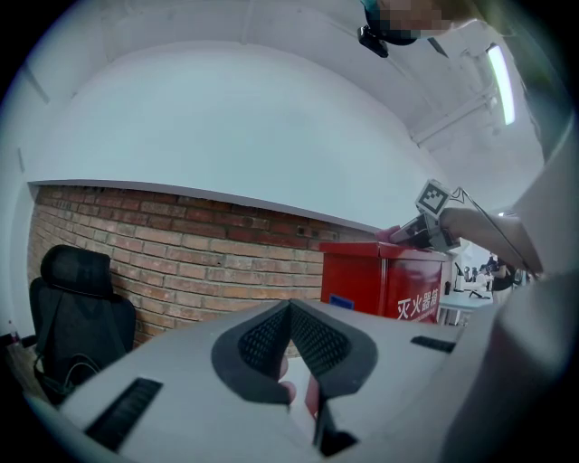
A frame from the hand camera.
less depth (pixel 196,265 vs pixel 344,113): Pixel 196,265.
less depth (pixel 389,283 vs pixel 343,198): Pixel 389,283.
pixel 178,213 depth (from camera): 46.6 cm.
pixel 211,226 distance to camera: 50.8 cm.
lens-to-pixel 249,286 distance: 52.5 cm.
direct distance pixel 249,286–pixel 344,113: 120.5 cm.
